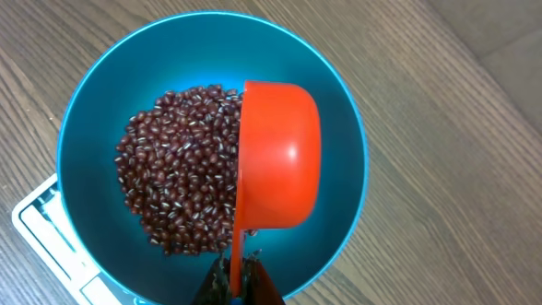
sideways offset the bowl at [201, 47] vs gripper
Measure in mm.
28 mm left
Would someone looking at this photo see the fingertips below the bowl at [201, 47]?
yes
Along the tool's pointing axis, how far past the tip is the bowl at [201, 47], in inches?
approximately 5.2 in
